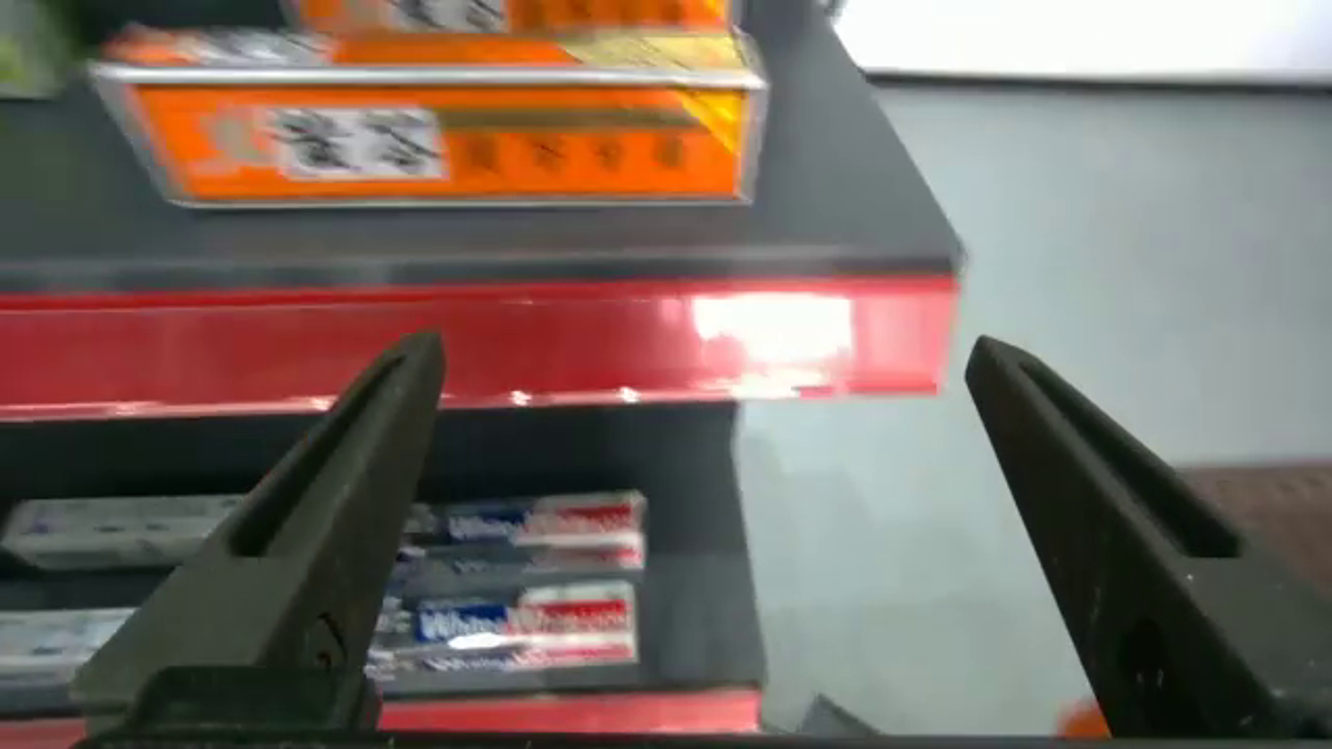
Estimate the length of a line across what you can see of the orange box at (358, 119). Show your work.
Physical size ~ 20.0 cm
Opposite edges: (117, 118), (762, 121)
Size in the image = sqrt((762 - 117)**2 + (121 - 118)**2) = 645 px
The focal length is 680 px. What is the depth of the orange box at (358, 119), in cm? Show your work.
Distance = focal length * physical size / size in the image = 680 * 20.0 / 645 = 21.1 cm
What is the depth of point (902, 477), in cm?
129.1
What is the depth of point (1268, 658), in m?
0.064
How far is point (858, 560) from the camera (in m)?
1.234
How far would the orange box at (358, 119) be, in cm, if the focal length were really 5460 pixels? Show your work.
Distance = focal length * physical size / size in the image = 5460 * 20.0 / 645 = 169.3 cm
